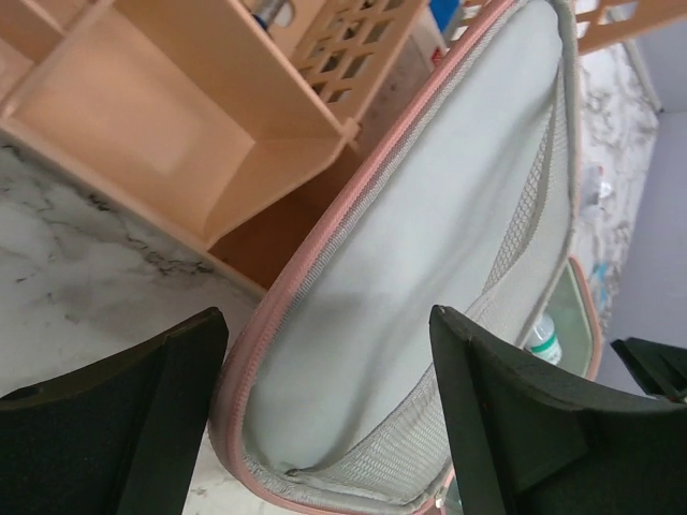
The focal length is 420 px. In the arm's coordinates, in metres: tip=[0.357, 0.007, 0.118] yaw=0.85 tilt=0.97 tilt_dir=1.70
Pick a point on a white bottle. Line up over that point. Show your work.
White bottle: pixel (542, 343)
Where the gripper would land: (327, 315)
Error right in the picture ≈ 0.356 m
Error up in the picture ≈ -0.132 m
Picture right, in the arm's axes = (cos(yaw), sin(yaw)) = (cos(0.85), sin(0.85)) = (0.660, 0.751)
Picture up, in the arm's axes = (-sin(yaw), cos(yaw)) = (-0.751, 0.660)
Move = error right × picture right + error up × picture up = 0.356 × (0.660, 0.751) + (-0.132) × (-0.751, 0.660) = (0.334, 0.180) m
Target = tip + move = (0.357, 0.007) + (0.334, 0.180) = (0.691, 0.187) m
Length of the move = √(0.334² + 0.180²) = 0.379 m
Lined up before the move (within 0.02 m)? 0.379 ≥ 0.02, so no
